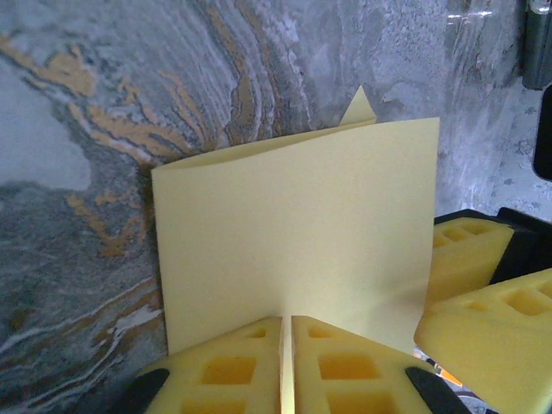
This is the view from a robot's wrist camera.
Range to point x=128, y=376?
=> Estimated at 2.4 inches.
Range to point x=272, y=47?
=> Estimated at 2.7 inches.
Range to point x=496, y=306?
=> Estimated at 3.9 inches.
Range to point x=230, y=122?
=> Estimated at 2.6 inches.
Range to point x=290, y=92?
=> Estimated at 3.0 inches.
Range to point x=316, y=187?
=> Estimated at 3.4 inches.
